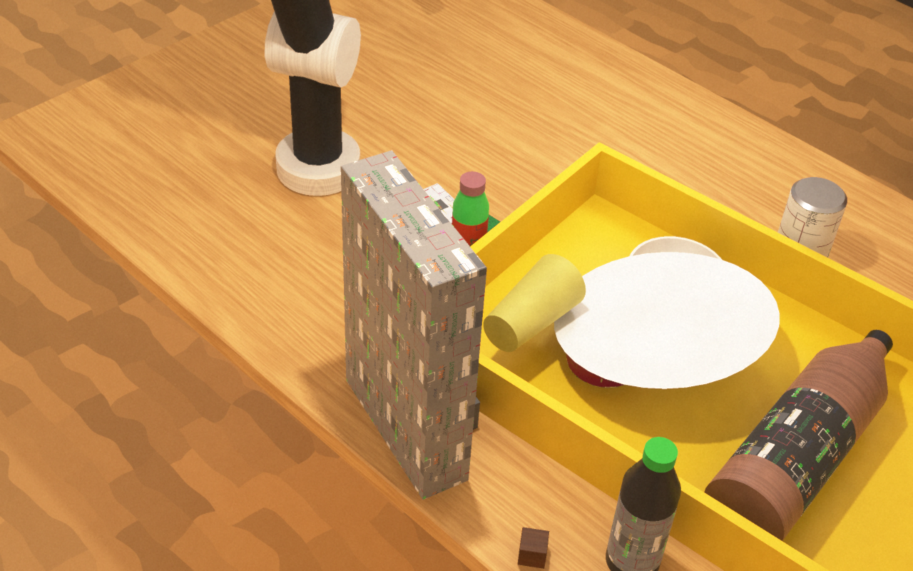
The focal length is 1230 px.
Prompt: Which is farther from the spot the photo was taken from, the bottle seen at [805, 435] or the can seen at [814, 213]?
A. the bottle
B. the can
Response: B

Prompt: Taking 0.7 m as the threshold, is the box seen at [411, 320] beyond it from the camera?
A. Yes
B. No
Response: A

Prompt: Depth of the block seen at [533, 547] from the viewer?
A. 1.99 m
B. 1.19 m
C. 3.31 m
Response: B

Prompt: distance from camera to point [264, 107]?
A. 2.92 m
B. 1.72 m
Response: B

Prompt: Need depth of point [345, 92] from the camera.
A. 1.76 m
B. 0.81 m
Response: A

